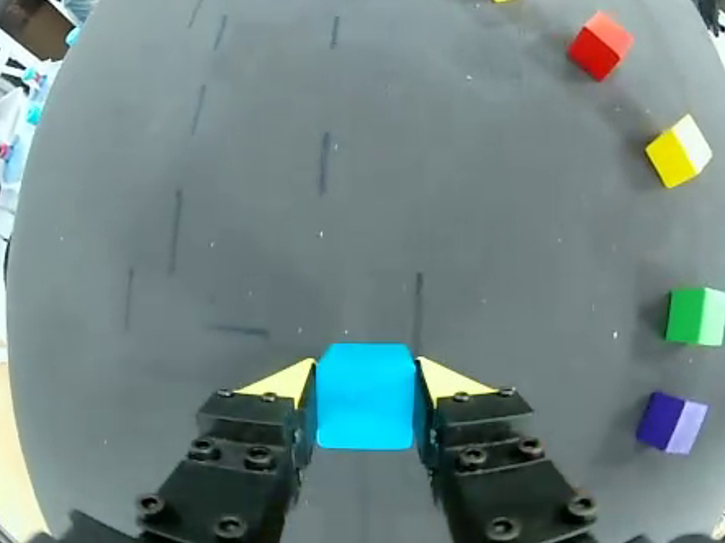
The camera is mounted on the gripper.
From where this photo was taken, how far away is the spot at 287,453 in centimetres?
7 centimeters from the camera.
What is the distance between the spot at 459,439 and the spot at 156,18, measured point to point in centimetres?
They're about 34 centimeters apart.
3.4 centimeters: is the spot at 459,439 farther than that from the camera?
Yes.
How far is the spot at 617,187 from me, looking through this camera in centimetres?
About 15 centimeters from the camera.
